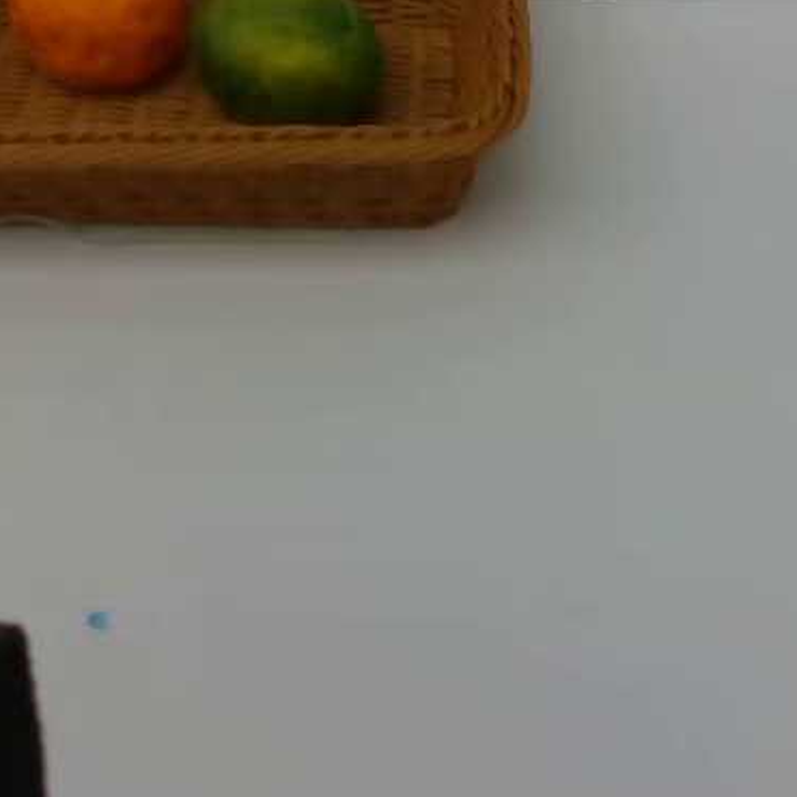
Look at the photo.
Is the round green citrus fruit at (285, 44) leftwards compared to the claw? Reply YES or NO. YES
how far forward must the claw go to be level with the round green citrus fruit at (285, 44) 43.4 cm
